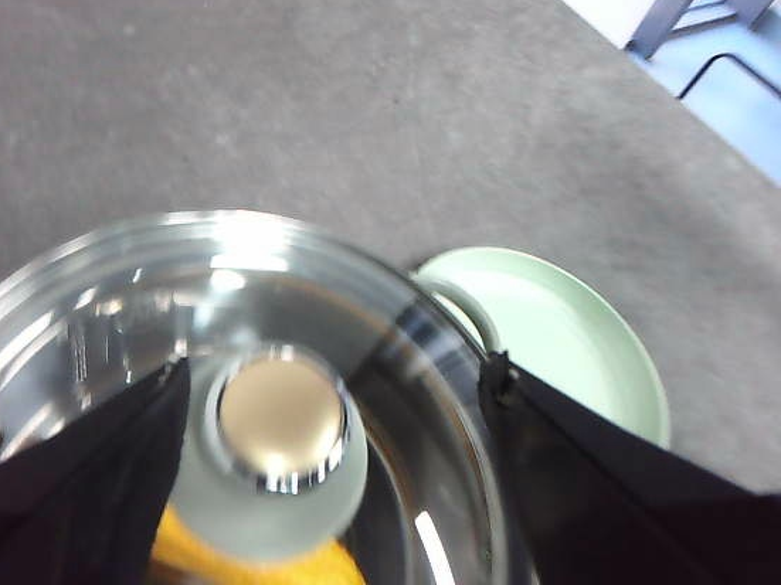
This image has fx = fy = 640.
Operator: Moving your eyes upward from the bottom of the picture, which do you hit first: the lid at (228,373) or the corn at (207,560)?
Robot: the corn
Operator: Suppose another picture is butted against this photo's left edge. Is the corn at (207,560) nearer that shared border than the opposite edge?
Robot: yes
